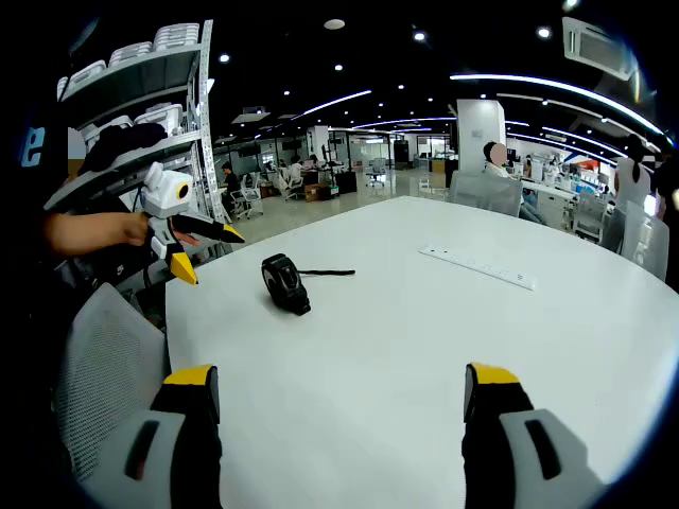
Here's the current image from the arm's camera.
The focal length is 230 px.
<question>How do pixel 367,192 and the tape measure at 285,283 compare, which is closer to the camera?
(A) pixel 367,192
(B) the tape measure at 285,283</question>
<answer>(B) the tape measure at 285,283</answer>
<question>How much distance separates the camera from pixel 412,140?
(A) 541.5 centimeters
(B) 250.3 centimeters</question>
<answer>(A) 541.5 centimeters</answer>
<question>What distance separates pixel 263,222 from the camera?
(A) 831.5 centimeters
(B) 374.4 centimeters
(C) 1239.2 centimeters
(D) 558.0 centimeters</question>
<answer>(B) 374.4 centimeters</answer>
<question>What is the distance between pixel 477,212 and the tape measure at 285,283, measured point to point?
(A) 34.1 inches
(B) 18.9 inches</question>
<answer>(A) 34.1 inches</answer>
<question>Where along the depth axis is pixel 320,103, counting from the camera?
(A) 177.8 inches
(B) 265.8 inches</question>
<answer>(A) 177.8 inches</answer>
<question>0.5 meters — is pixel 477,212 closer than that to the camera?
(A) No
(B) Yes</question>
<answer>(A) No</answer>
